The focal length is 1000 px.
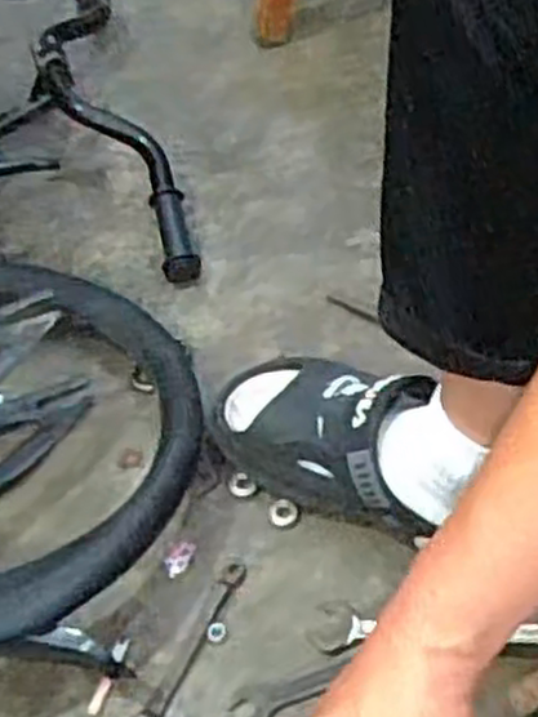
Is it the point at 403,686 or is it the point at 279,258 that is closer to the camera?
the point at 403,686

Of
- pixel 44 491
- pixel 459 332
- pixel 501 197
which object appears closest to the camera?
pixel 501 197

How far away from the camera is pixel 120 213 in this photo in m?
0.951

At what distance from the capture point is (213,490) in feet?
2.500

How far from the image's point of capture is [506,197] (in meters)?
0.457

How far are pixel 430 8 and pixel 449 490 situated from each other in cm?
32.7

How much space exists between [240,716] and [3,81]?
73.4 centimetres

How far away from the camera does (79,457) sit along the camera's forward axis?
0.799m

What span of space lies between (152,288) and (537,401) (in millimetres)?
572

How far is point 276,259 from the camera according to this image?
0.902m

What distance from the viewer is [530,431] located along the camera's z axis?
1.163ft

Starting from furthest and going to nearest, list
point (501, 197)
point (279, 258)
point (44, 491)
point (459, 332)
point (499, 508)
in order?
point (279, 258)
point (44, 491)
point (459, 332)
point (501, 197)
point (499, 508)

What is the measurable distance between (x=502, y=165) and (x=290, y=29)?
72.3cm

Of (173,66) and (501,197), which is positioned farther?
(173,66)

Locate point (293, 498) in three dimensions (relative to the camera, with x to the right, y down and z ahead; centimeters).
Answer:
(1.8, 10.3, 73.8)

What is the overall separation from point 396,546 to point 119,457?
22.9cm

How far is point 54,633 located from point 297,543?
7.50 inches

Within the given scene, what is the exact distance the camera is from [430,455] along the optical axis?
633 mm

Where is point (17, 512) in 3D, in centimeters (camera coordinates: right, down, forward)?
(-19.3, 11.8, 77.2)

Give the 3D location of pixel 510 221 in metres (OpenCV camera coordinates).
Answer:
(0.112, -0.064, 0.464)

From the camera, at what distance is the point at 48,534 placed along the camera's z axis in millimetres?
766

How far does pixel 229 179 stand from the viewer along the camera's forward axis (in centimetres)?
96.6

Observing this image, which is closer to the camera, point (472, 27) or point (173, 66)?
point (472, 27)
